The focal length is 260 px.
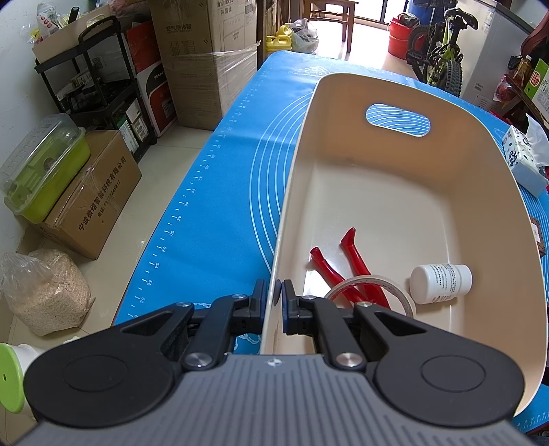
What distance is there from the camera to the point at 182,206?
10.90 inches

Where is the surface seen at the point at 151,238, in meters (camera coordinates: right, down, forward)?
(-0.132, 0.014, 0.255)

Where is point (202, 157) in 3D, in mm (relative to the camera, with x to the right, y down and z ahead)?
(-94, -90, 318)

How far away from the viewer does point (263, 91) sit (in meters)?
0.402

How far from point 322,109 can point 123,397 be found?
0.871ft

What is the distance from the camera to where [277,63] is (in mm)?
464

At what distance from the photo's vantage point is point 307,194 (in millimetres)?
270

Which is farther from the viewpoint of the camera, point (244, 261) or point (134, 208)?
point (134, 208)

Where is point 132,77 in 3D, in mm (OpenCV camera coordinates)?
(-515, -539, 714)

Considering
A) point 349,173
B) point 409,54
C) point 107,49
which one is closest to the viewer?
point 349,173

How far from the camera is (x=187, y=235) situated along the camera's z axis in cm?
25.8

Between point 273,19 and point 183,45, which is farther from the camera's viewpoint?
point 273,19

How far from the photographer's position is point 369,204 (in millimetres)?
278

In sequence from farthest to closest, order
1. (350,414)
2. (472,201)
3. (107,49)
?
(107,49), (472,201), (350,414)

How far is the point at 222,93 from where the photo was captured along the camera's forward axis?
0.863 metres

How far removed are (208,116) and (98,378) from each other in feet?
3.473

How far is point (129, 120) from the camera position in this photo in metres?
0.804

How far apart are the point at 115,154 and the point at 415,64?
47.49 inches

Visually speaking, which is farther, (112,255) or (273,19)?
(273,19)

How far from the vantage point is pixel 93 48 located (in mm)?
598

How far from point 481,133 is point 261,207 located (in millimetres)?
267

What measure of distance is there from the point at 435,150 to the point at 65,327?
99.0 centimetres

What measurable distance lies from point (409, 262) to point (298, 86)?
0.350 meters
